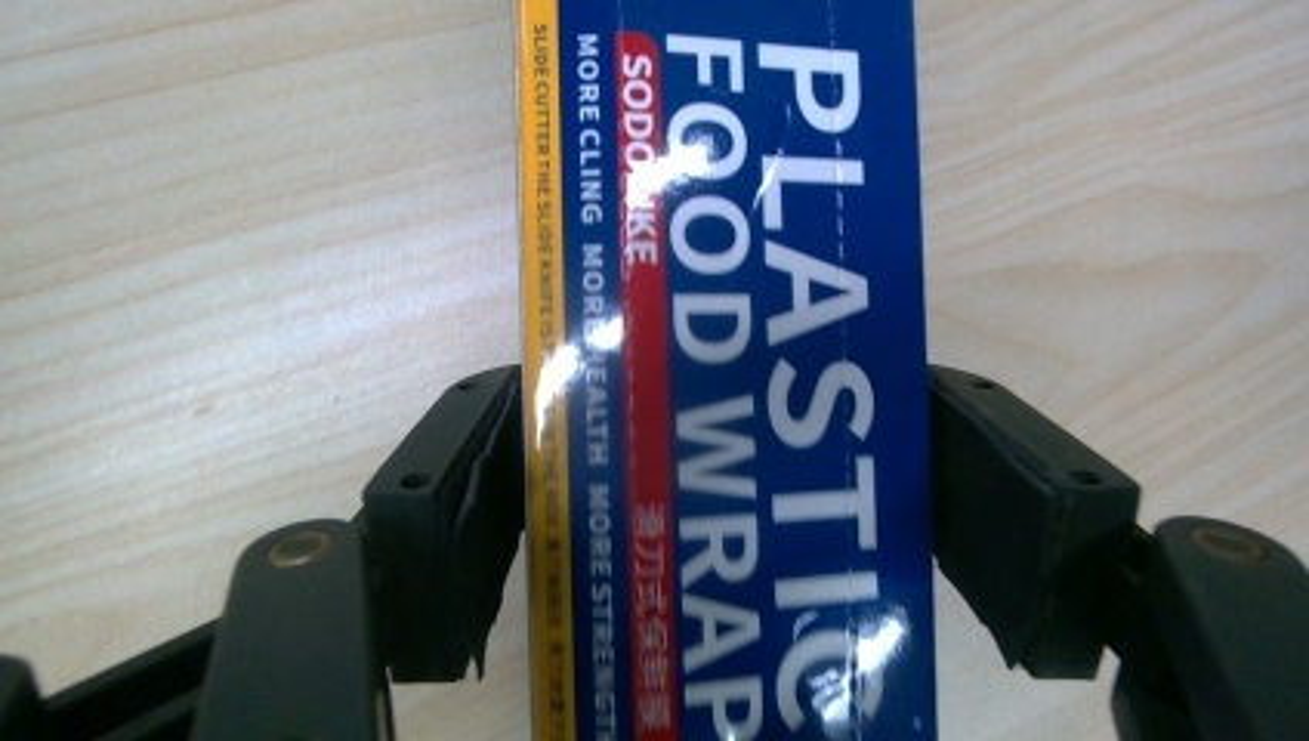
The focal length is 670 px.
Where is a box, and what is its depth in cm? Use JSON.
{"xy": [730, 514], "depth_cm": 8.3}
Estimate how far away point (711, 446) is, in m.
0.083
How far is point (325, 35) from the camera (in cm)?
12.6
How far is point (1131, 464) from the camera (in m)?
0.153
